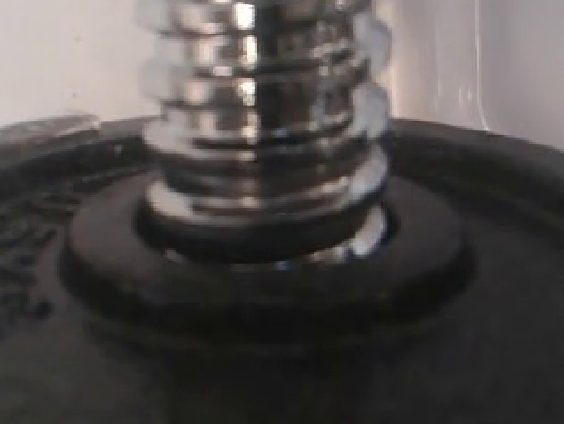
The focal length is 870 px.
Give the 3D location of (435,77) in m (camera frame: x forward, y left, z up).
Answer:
(0.158, -0.028, 0.024)

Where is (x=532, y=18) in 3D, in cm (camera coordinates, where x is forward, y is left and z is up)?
(15.8, -4.5, 3.5)

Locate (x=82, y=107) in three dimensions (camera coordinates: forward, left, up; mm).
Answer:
(152, 35, 18)

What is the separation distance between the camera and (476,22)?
6.18 inches

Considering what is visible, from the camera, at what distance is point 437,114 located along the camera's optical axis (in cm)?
16.0

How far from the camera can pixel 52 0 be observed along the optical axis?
148 mm

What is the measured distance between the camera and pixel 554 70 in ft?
0.52

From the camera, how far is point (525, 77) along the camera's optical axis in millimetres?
160

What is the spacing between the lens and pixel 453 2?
15.6 centimetres

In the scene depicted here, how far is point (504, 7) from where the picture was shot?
0.515 ft

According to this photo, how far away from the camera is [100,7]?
149 mm

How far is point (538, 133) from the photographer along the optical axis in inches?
6.38
